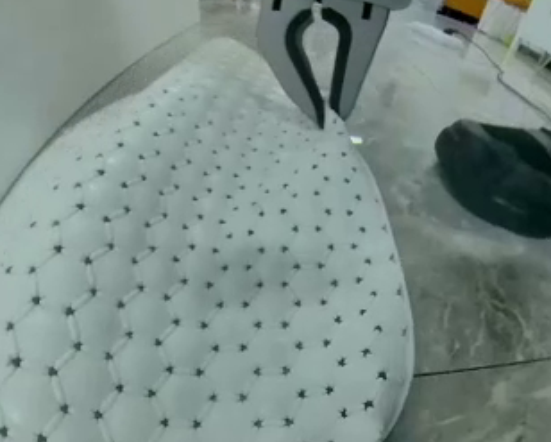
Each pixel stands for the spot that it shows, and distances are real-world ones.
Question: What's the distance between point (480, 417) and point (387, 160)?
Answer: Estimated: 215 millimetres.

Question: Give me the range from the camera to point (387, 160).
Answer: It's roughly 236 millimetres from the lens.

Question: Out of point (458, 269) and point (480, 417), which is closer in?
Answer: Looks like point (480, 417).

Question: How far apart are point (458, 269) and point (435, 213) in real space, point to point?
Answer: About 52 millimetres apart.

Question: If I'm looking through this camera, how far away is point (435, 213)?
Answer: Around 188 millimetres.

